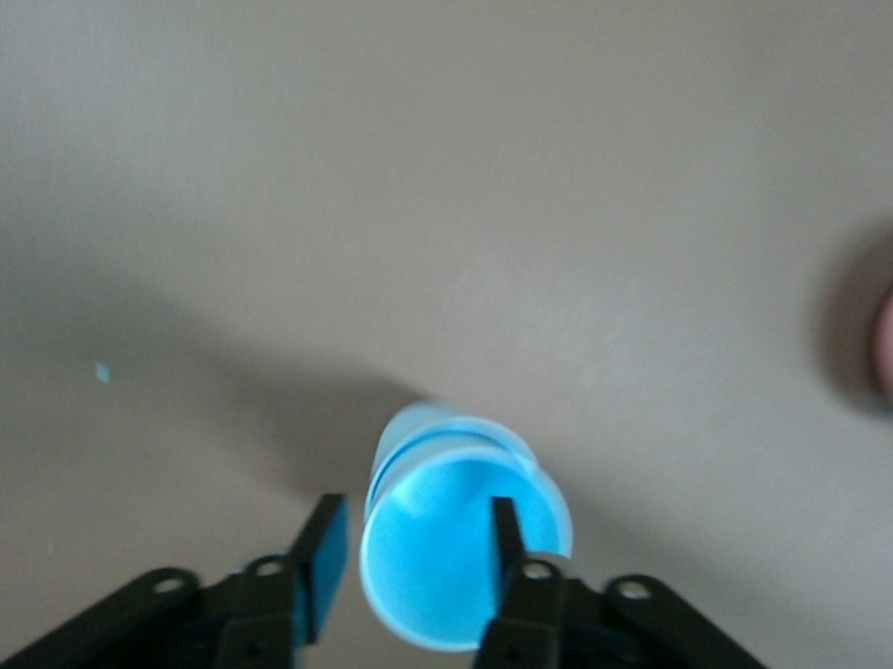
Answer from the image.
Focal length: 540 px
In the left-right direction, the blue cup at column 410, row 512 is displaced from the claw by 8 mm to the left.
The approach-axis offset between the TCP and the blue cup at column 410, row 512 is 83 mm.
